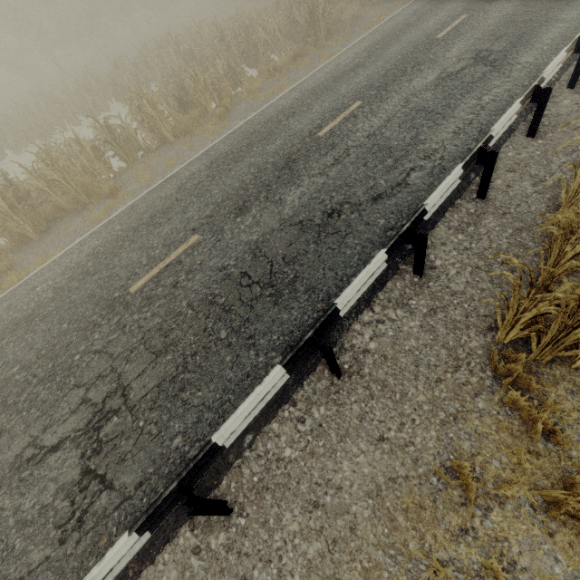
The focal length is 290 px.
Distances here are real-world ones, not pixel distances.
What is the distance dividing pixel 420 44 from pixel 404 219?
26.3 ft

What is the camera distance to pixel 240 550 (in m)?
3.09

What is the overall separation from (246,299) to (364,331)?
1.97 meters

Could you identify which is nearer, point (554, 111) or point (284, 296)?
point (284, 296)

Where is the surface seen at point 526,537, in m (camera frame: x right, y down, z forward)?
(2.12, 2.22, 2.60)

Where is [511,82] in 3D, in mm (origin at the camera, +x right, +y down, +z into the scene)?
(5116, -4802, 6695)

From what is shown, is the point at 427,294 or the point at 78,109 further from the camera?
the point at 78,109

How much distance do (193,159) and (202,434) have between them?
26.5 feet

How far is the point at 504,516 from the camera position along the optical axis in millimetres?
2717

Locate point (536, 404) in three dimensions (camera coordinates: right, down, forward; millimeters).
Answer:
(2683, 1245, 3150)

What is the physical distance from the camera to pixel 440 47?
866 cm

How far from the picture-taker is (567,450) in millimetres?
2869

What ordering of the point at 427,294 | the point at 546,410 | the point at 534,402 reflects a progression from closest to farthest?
the point at 546,410 < the point at 534,402 < the point at 427,294

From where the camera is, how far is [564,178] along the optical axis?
398 cm

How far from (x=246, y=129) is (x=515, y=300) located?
8.84 metres

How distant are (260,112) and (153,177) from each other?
4130 mm

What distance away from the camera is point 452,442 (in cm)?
315

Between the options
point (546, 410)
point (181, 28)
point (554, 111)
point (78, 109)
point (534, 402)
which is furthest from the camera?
point (181, 28)

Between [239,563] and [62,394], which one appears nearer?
[239,563]

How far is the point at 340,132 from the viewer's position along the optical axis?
7.25m

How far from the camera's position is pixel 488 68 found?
728cm

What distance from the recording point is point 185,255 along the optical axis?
19.6 ft
